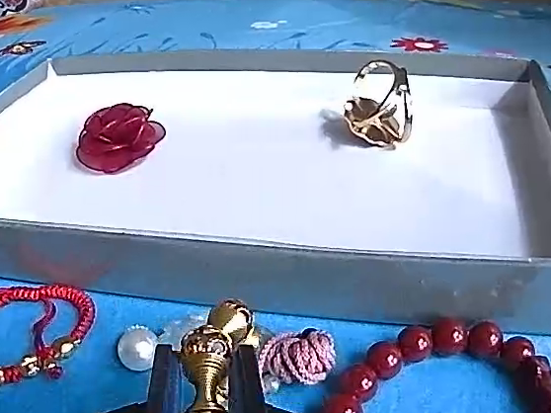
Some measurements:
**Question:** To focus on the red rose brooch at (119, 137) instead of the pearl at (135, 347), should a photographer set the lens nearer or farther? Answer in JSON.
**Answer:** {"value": "farther"}

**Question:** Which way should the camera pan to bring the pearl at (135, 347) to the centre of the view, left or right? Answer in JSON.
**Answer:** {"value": "left"}

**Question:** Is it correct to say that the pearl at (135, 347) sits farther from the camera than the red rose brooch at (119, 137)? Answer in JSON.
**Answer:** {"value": "no"}

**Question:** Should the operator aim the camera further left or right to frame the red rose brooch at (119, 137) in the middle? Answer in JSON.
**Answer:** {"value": "left"}

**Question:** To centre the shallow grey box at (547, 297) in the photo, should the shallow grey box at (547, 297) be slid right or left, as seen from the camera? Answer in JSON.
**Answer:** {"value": "left"}

